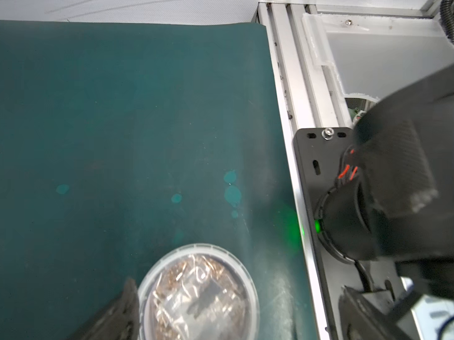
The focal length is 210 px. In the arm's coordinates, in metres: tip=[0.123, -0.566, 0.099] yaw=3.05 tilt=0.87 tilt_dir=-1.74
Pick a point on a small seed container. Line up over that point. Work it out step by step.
Small seed container: at (199, 310)
Going straight down, the gripper lands at: (235, 293)
Error right in the picture ≈ -0.019 m
Error up in the picture ≈ -0.007 m
Picture right, in the arm's axes = (cos(yaw), sin(yaw)) = (cos(3.05), sin(3.05)) = (-0.996, 0.091)
Picture up, in the arm's axes = (-sin(yaw), cos(yaw)) = (-0.091, -0.996)
Move = error right * picture right + error up * picture up = -0.019 * (-0.996, 0.091) + (-0.007) * (-0.091, -0.996) = (0.020, 0.005) m
New position = tip + move = (0.123, -0.566) + (0.020, 0.005) = (0.143, -0.561) m
Distance to move = sqrt(0.020^2 + 0.005^2) = 0.021 m
Lined up to begin with (within 0.02 m)? 0.021 >= 0.02, so no
